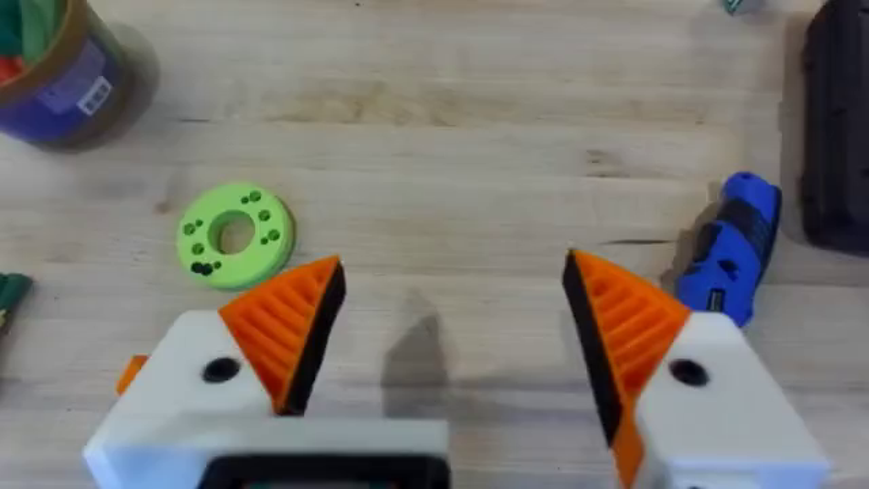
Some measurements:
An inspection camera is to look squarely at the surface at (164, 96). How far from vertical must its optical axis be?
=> approx. 0 deg
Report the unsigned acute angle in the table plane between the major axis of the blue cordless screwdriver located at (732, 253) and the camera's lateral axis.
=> approx. 59 deg
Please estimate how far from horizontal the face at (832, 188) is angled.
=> approx. 86 deg
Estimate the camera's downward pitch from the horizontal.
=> approx. 74 deg
